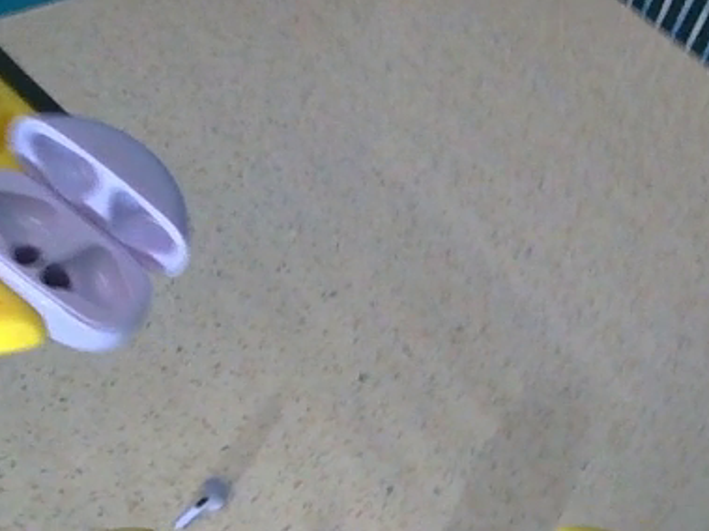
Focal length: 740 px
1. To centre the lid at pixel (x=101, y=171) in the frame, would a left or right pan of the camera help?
Left
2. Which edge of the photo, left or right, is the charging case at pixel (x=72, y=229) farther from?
Right
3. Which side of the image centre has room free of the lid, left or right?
Right
